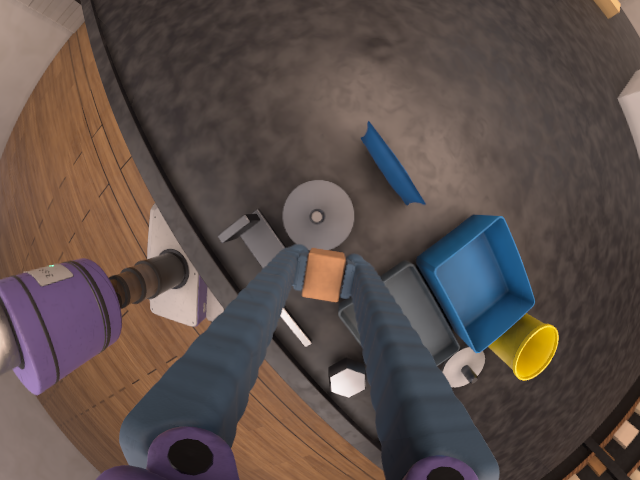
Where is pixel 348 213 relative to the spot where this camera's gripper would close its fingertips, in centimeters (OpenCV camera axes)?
(3.8, -7.6, 9.1)

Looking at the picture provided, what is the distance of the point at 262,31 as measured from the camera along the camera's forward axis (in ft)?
1.21

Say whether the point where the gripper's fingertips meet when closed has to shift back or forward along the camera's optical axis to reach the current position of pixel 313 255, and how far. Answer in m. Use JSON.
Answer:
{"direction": "back", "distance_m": 0.028}

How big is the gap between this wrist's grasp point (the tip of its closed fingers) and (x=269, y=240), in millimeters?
137

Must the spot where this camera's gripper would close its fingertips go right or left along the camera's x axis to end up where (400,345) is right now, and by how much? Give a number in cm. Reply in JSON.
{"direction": "right", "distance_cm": 3.1}

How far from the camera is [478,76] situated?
1.195ft

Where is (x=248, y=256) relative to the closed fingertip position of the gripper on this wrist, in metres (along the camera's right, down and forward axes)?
(-0.123, -0.008, 0.118)

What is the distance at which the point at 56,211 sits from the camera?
1347 millimetres

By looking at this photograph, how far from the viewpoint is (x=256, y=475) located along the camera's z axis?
1562 millimetres

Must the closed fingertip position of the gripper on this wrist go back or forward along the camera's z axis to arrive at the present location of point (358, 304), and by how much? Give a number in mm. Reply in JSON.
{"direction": "back", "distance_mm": 97}

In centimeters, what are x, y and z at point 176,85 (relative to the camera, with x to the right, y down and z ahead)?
(-27.6, -29.7, 38.6)

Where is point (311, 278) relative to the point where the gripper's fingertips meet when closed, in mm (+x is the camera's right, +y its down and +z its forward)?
(-14, 6, -24)

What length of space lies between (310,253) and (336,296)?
0.180 ft

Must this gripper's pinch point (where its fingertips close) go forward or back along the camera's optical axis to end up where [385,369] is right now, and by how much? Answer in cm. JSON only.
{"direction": "back", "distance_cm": 20.2}

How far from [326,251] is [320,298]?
0.06 meters

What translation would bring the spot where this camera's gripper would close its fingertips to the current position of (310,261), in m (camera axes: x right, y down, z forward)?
(-0.015, -0.013, -0.027)

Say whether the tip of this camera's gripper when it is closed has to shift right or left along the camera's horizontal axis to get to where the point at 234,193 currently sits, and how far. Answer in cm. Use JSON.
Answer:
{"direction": "left", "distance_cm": 14.6}

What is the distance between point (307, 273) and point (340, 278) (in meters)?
0.04

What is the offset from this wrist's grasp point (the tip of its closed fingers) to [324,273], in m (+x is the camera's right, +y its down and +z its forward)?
(0.000, 0.000, -0.026)

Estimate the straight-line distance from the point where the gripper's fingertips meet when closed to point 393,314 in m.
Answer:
0.16
